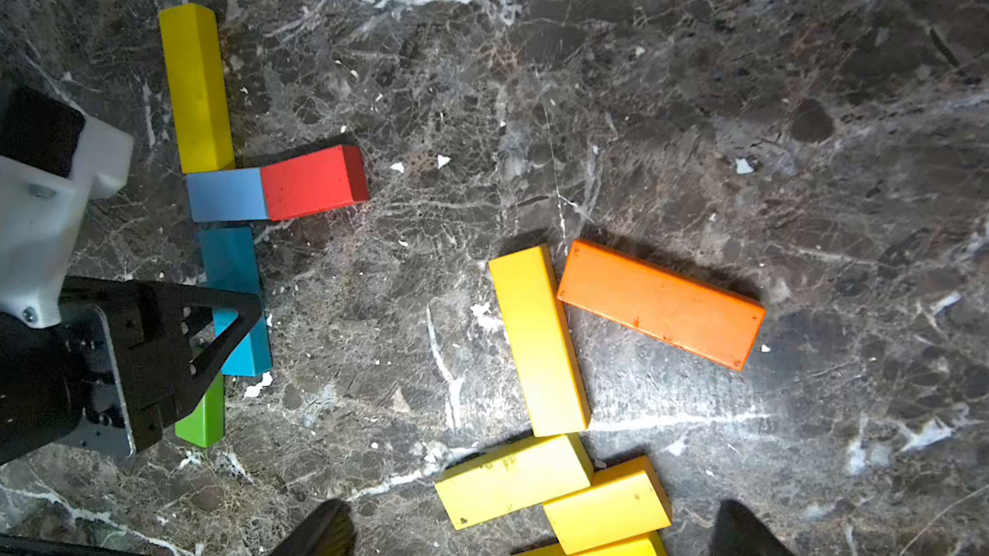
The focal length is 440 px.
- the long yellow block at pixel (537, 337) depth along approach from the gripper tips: 12cm
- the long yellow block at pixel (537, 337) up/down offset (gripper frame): down: 4cm
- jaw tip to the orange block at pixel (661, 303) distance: 13cm
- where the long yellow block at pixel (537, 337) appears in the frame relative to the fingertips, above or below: above
